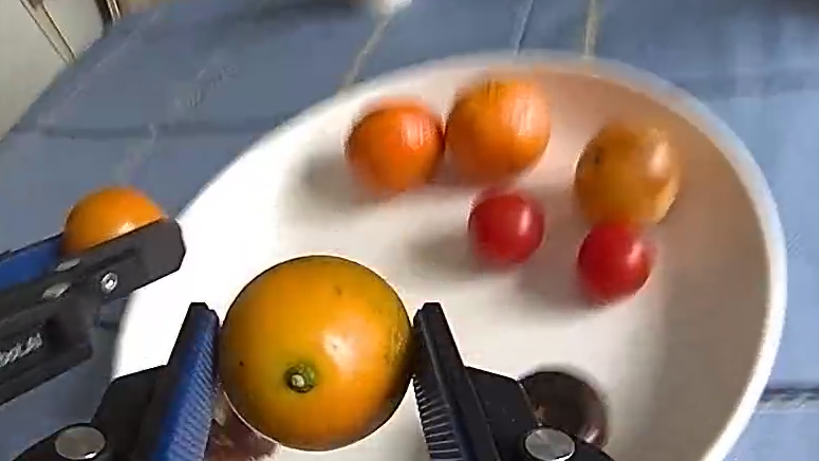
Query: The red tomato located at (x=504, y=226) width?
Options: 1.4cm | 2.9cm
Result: 2.9cm
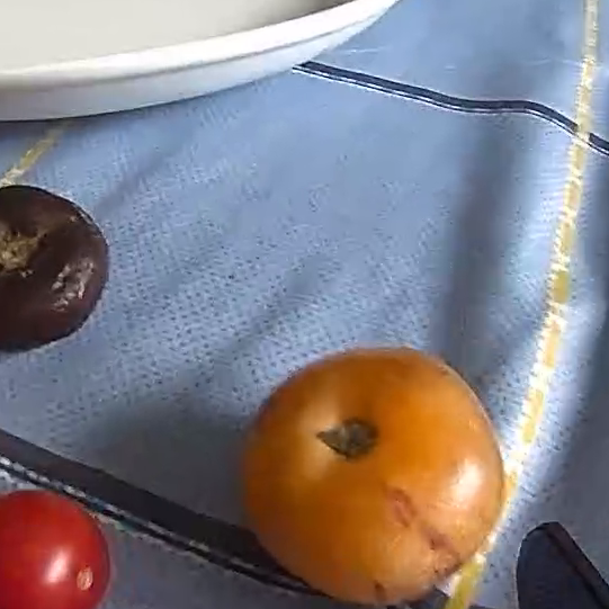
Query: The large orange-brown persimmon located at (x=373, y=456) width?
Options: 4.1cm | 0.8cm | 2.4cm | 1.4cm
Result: 4.1cm
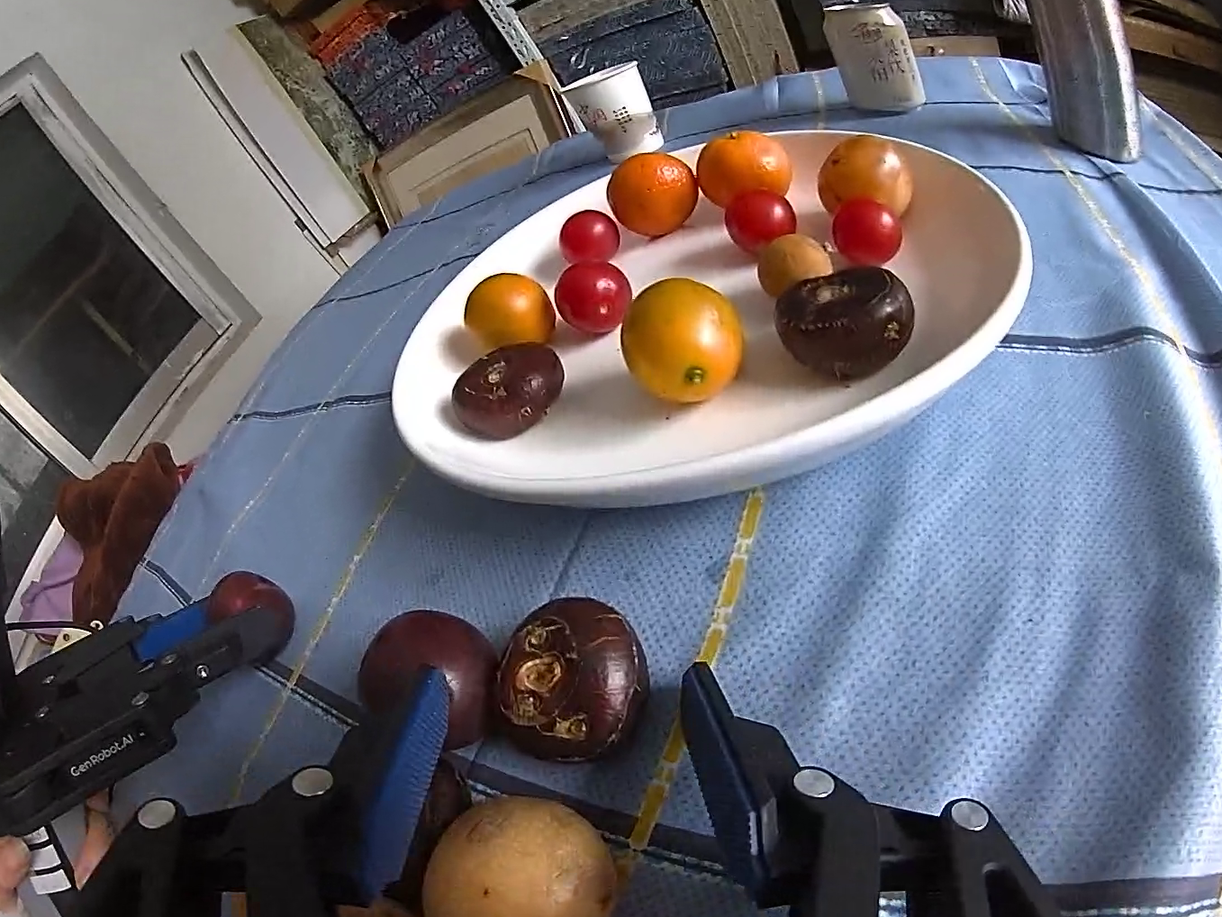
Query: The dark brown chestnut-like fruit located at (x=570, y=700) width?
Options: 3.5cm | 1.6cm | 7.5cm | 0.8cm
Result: 3.5cm
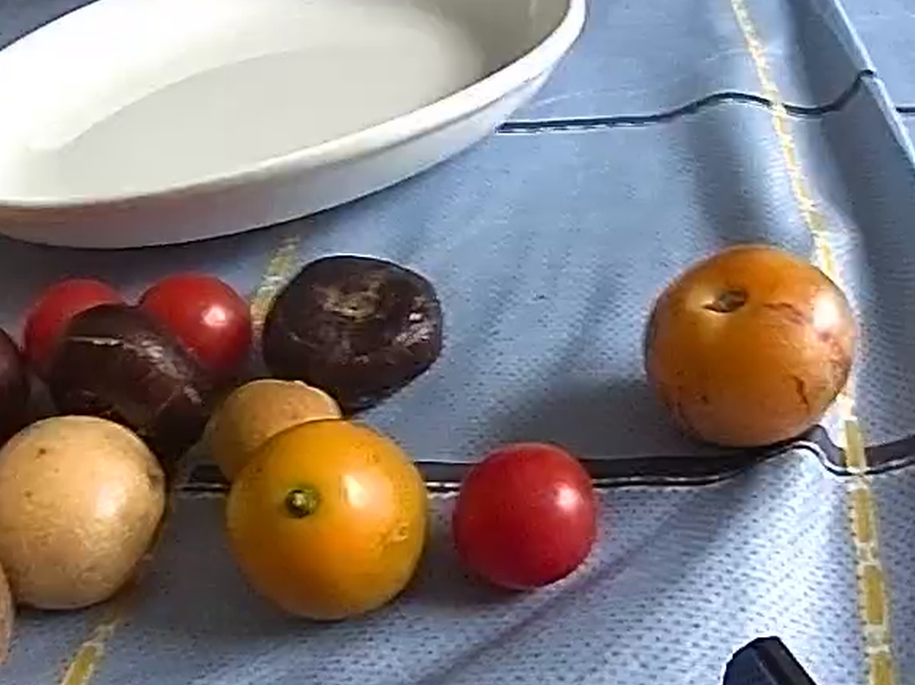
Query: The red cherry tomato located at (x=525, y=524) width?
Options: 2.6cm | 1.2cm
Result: 2.6cm
